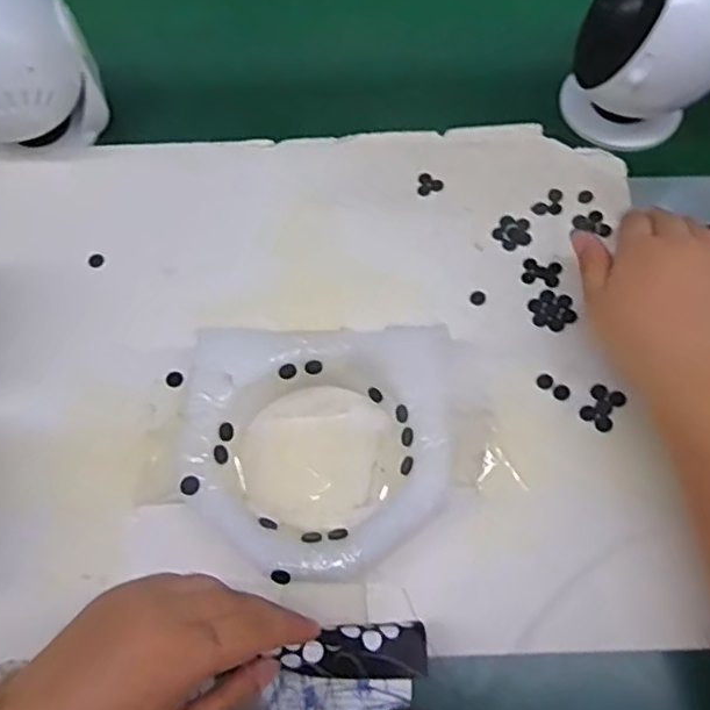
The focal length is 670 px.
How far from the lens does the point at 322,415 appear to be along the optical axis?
0.403m

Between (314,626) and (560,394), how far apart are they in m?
0.199

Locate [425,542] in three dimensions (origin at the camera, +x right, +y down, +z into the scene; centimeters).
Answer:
(3.9, 10.4, 36.6)

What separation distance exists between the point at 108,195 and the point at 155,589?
0.286 meters

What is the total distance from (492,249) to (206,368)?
20.6 centimetres

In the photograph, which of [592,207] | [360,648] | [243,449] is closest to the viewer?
[360,648]

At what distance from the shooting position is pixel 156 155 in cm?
47.8

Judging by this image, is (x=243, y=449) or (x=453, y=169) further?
(x=453, y=169)

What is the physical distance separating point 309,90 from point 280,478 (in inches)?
36.72

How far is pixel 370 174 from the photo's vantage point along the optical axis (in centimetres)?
47.4

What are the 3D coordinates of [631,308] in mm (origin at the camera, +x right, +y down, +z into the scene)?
(150, -25, 359)

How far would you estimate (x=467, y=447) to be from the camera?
1.257ft

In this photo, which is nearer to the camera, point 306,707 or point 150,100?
point 306,707

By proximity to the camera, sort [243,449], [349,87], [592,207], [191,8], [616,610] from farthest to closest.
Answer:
[349,87]
[191,8]
[592,207]
[243,449]
[616,610]

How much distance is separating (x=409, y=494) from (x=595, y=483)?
113 mm

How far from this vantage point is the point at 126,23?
100.6cm

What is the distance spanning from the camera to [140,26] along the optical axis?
40.07 inches

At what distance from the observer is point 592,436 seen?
390mm

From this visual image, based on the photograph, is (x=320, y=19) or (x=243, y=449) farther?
(x=320, y=19)

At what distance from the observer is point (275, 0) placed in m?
1.052

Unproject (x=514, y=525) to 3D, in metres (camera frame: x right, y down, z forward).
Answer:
(0.089, 0.096, 0.370)

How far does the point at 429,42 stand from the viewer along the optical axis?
112.9 centimetres

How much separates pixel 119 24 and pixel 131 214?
0.691 meters
